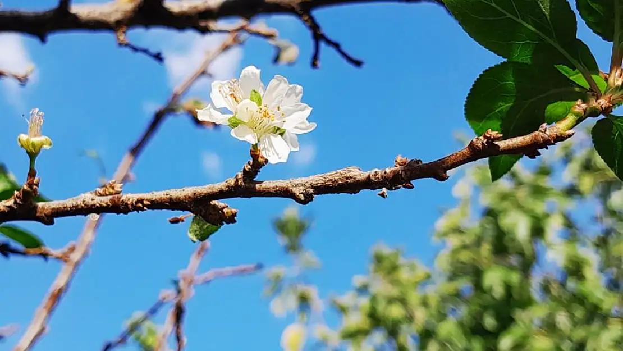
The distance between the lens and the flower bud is eight inches.
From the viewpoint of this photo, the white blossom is eight inches away.
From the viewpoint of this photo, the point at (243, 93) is eight inches away.
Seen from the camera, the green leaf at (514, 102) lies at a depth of eight inches.
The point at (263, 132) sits eight inches from the camera.
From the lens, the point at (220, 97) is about eight inches away.
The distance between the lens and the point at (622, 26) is eight inches.
